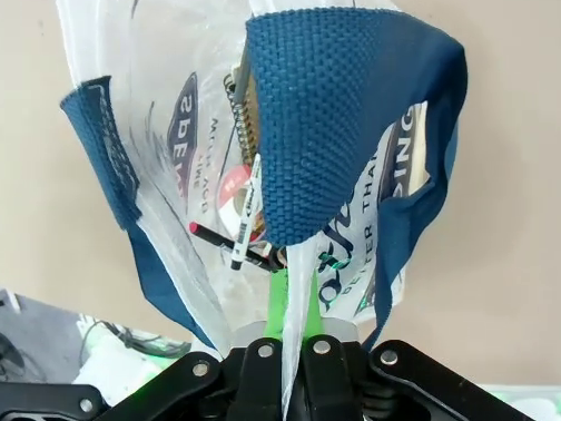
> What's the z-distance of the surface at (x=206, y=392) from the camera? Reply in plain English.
The camera is 0.094m from the surface at (x=206, y=392).
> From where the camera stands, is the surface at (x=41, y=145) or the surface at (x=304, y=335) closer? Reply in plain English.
the surface at (x=304, y=335)
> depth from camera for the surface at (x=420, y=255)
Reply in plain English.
Somewhere near 0.357m.
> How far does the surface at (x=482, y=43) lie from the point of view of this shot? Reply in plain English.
Estimated at 0.278m.
